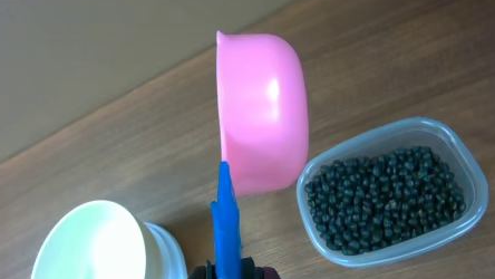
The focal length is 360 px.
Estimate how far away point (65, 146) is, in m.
0.66
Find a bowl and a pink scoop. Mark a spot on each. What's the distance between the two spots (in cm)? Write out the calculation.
Bowl: pixel (410, 132), depth ≈ 35.7 cm
Pink scoop: pixel (259, 73), depth ≈ 13.1 cm
Offset in the image plane ≈ 16.4 cm
Depth offset = 35.7 − 13.1 = 22.6 cm
Straight-line distance = √(offset in the image plane² + depth offset²) = √(16.4² + 22.6²) = 27.9 cm
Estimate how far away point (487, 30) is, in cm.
42.8
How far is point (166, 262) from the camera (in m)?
0.44
